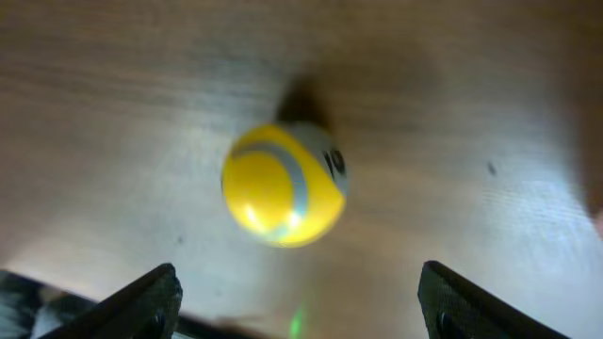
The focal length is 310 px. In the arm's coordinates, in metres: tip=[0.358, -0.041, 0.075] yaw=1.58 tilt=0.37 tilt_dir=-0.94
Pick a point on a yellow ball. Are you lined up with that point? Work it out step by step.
Yellow ball: pixel (284, 170)
Where the gripper would land: (329, 197)
Gap right in the picture ≈ -0.018 m
Gap up in the picture ≈ 0.012 m
Picture right, in the arm's axes = (cos(yaw), sin(yaw)) = (cos(1.58), sin(1.58)) = (-0.009, 1.000)
Picture up, in the arm's axes = (-sin(yaw), cos(yaw)) = (-1.000, -0.009)
Move = gap right * picture right + gap up * picture up = -0.018 * (-0.009, 1.000) + 0.012 * (-1.000, -0.009) = (-0.012, -0.018) m
Goal = tip + move = (0.358, -0.041) + (-0.012, -0.018) = (0.346, -0.059) m
Distance to move = sqrt((-0.012)^2 + (-0.018)^2) = 0.022 m
Lined up (within 0.02 m)? 0.022 >= 0.02, so no
